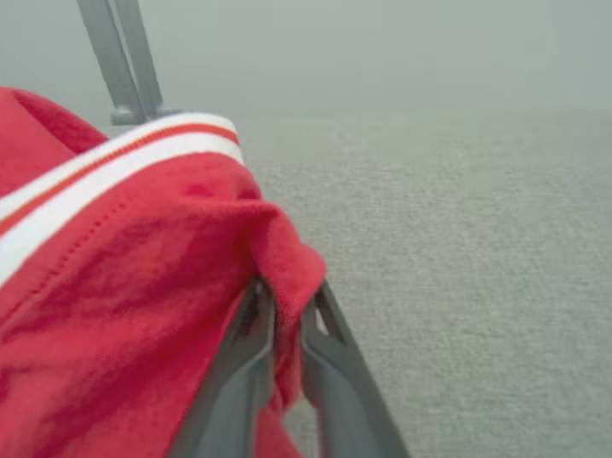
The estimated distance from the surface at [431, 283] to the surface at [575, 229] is 9.5 centimeters.
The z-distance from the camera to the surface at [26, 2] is 51.8 centimeters.
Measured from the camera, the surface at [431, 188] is 25.7 centimeters away.
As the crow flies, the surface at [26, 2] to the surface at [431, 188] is 57.5 centimeters.
